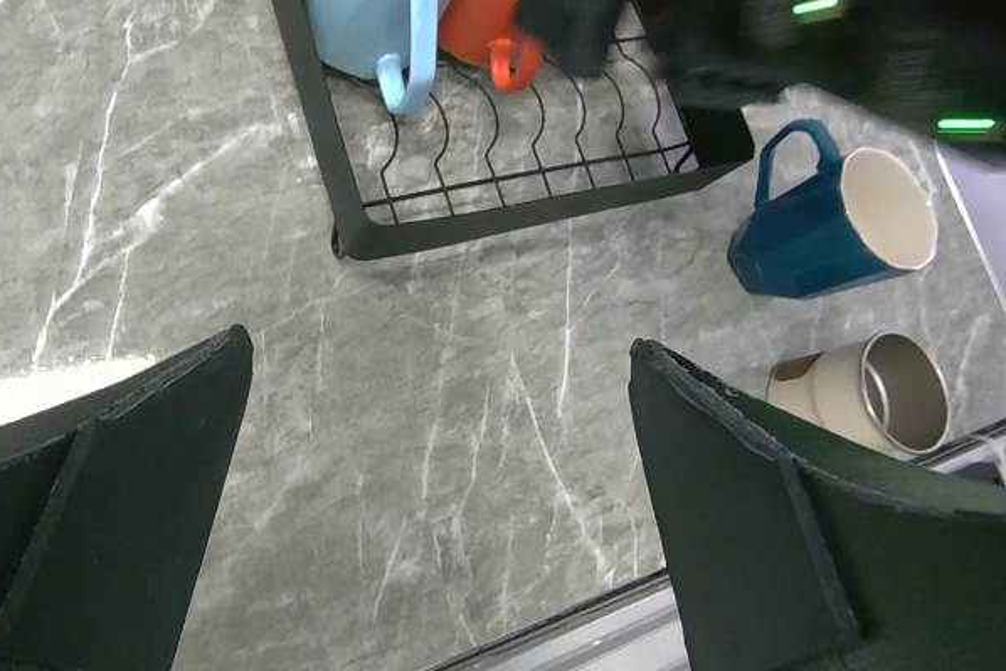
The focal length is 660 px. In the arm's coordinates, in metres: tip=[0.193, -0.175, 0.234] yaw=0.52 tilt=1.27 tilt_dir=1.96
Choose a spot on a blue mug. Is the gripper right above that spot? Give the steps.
Blue mug: pixel (858, 224)
Spot straight below the gripper: (284, 441)
Offset right in the picture ≈ 0.305 m
Offset up in the picture ≈ 0.133 m
Picture right, in the arm's axes = (cos(yaw), sin(yaw)) = (cos(0.52), sin(0.52)) = (0.868, 0.497)
Picture up, in the arm's axes = (-sin(yaw), cos(yaw)) = (-0.497, 0.868)
Move = offset right * picture right + offset up * picture up = 0.305 * (0.868, 0.497) + 0.133 * (-0.497, 0.868) = (0.199, 0.267) m
Target = tip + move = (0.193, -0.175) + (0.199, 0.267) = (0.392, 0.092) m
Distance to move = sqrt(0.199^2 + 0.267^2) = 0.333 m
Lined up (within 0.02 m)? 0.333 >= 0.02, so no
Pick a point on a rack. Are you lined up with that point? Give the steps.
Rack: pixel (480, 165)
Spot straight below the gripper: (284, 441)
Offset right in the picture ≈ 0.107 m
Offset up in the picture ≈ 0.184 m
Picture right, in the arm's axes = (cos(yaw), sin(yaw)) = (cos(0.52), sin(0.52)) = (0.868, 0.497)
Picture up, in the arm's axes = (-sin(yaw), cos(yaw)) = (-0.497, 0.868)
Move = offset right * picture right + offset up * picture up = 0.107 * (0.868, 0.497) + 0.184 * (-0.497, 0.868) = (0.001, 0.213) m
Target = tip + move = (0.193, -0.175) + (0.001, 0.213) = (0.194, 0.038) m
Distance to move = sqrt(0.001^2 + 0.213^2) = 0.213 m
Lined up (within 0.02 m)? 0.213 >= 0.02, so no
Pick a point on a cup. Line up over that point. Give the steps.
Cup: pixel (855, 375)
Spot straight below the gripper: (284, 441)
Offset right in the picture ≈ 0.328 m
Offset up in the picture ≈ 0.050 m
Picture right, in the arm's axes = (cos(yaw), sin(yaw)) = (cos(0.52), sin(0.52)) = (0.868, 0.497)
Picture up, in the arm's axes = (-sin(yaw), cos(yaw)) = (-0.497, 0.868)
Move = offset right * picture right + offset up * picture up = 0.328 * (0.868, 0.497) + 0.050 * (-0.497, 0.868) = (0.260, 0.206) m
Target = tip + move = (0.193, -0.175) + (0.260, 0.206) = (0.453, 0.031) m
Distance to move = sqrt(0.260^2 + 0.206^2) = 0.332 m
Lined up before the move (within 0.02 m)? 0.332 >= 0.02, so no
